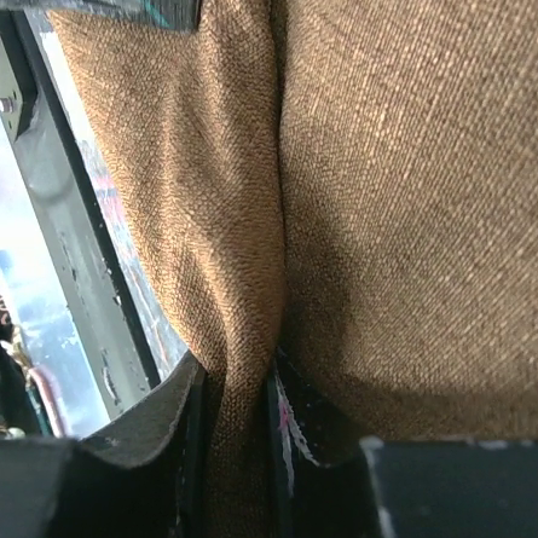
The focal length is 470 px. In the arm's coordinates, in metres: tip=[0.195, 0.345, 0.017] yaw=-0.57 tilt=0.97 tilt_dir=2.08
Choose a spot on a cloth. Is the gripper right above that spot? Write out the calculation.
Cloth: pixel (374, 185)
Spot straight below the gripper: (241, 350)
Gap right in the image ≈ 0.041 m
Gap up in the image ≈ 0.061 m
Image right, in the arm's axes = (cos(yaw), sin(yaw)) = (cos(-0.57), sin(-0.57)) = (0.842, -0.540)
Image up, in the arm's axes = (-sin(yaw), cos(yaw)) = (0.540, 0.842)
Move = gap right · image right + gap up · image up = 0.041 · (0.842, -0.540) + 0.061 · (0.540, 0.842) = (0.067, 0.029) m
Goal = tip + move = (0.195, 0.345) + (0.067, 0.029) = (0.262, 0.374) m
Length of the move = √(0.067² + 0.029²) = 0.073 m
Lined up (within 0.02 m)? 0.073 ≥ 0.02, so no
